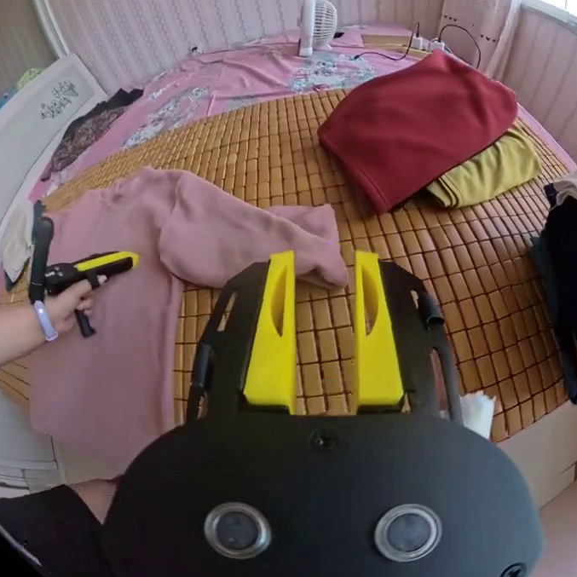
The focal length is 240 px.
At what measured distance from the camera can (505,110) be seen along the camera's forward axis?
0.600 feet

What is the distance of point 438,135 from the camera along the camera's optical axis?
9.31 inches

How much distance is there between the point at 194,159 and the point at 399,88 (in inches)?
17.64

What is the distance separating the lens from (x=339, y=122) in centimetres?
33.1

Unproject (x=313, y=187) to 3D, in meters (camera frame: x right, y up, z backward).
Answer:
(0.038, 0.167, -0.368)

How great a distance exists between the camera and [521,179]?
0.27 m

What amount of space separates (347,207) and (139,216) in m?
0.41

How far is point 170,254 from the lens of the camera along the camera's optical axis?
1.169 ft

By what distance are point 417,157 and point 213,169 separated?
38.9cm

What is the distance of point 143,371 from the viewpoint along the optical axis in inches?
12.39

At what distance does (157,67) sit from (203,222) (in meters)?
1.80

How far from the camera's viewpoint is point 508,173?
0.869ft

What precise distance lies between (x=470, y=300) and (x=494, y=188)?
21.4cm

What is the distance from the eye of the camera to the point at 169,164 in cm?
49.8

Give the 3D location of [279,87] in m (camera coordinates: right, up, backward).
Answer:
(-0.047, 0.591, -0.550)

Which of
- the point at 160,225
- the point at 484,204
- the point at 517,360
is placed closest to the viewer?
the point at 517,360

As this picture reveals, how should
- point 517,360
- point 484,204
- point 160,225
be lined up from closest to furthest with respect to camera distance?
1. point 517,360
2. point 484,204
3. point 160,225

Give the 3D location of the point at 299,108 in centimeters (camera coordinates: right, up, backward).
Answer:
(1.4, 43.6, -47.7)

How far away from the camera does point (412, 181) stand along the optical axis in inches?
10.60

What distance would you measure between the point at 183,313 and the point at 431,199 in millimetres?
414

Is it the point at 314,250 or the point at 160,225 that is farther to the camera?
the point at 160,225

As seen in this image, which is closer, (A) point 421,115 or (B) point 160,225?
(A) point 421,115
